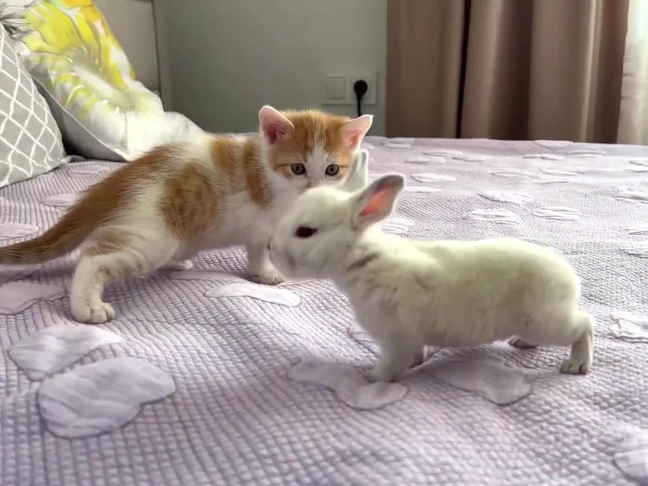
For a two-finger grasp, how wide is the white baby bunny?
73 millimetres
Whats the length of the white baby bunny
168 millimetres
